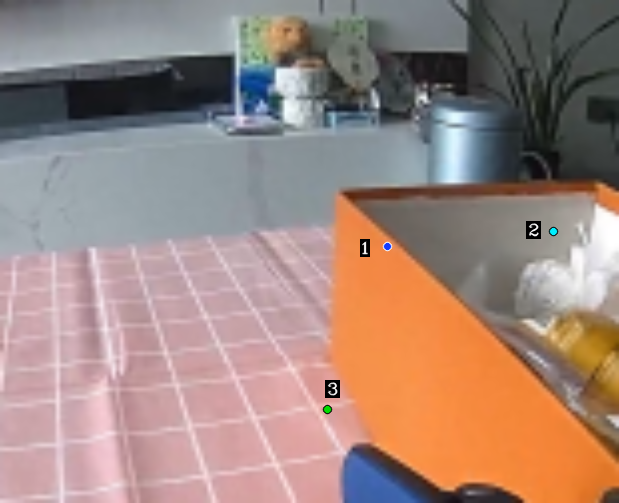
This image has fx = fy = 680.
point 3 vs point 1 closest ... point 1
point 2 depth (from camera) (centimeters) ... 47.9
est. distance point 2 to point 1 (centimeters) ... 19.5
